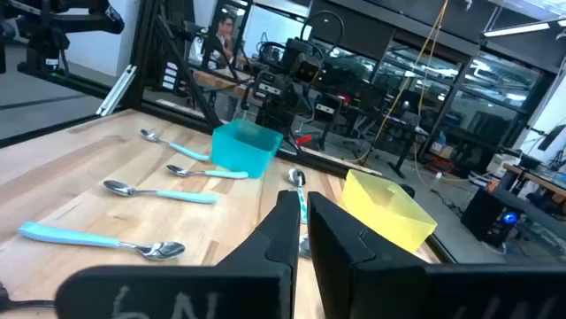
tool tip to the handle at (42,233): 30.3 centimetres.
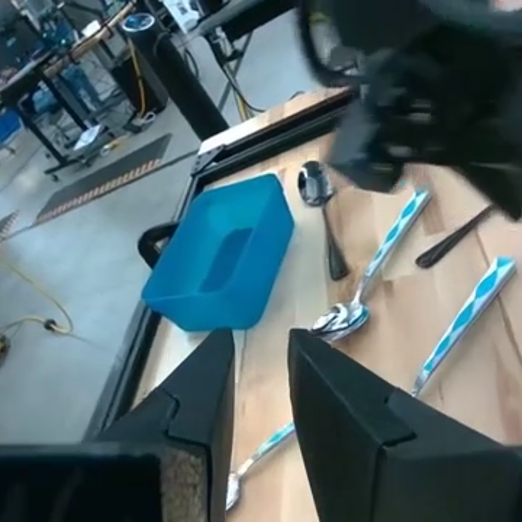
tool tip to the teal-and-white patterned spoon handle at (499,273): 32.5 centimetres.
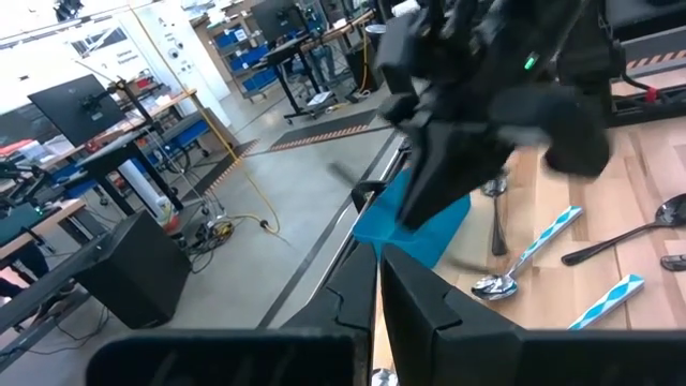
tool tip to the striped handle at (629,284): 37.6 centimetres.
